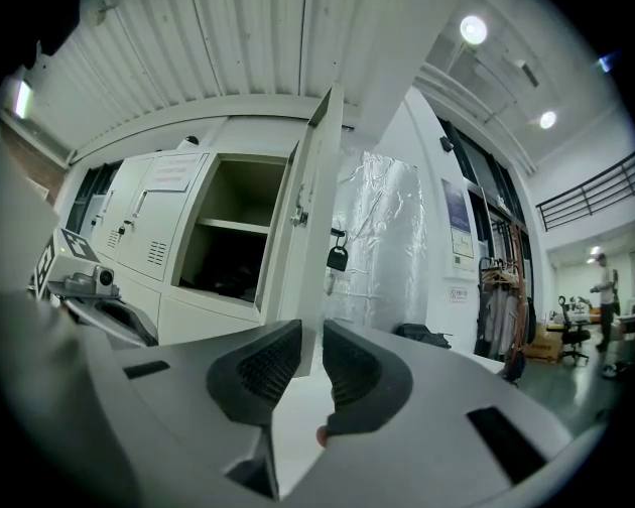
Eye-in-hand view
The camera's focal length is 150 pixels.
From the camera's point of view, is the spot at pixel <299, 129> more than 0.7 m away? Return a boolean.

true

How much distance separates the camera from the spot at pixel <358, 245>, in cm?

41.6 cm

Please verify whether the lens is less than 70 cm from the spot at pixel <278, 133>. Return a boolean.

false

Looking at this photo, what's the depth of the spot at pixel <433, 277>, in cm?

87.9 cm

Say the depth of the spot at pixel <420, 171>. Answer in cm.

105.0 cm

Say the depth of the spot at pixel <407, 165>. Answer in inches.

19.7 in

